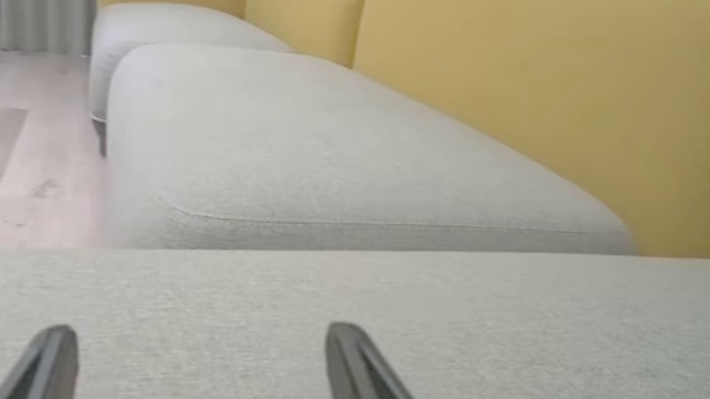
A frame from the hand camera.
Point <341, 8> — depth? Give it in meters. About 1.752 m.
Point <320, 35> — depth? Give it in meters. About 1.857 m.
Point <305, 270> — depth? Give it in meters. About 0.399 m.
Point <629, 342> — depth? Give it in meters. About 0.379 m.
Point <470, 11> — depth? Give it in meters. About 1.241 m.
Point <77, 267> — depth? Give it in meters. About 0.350 m.
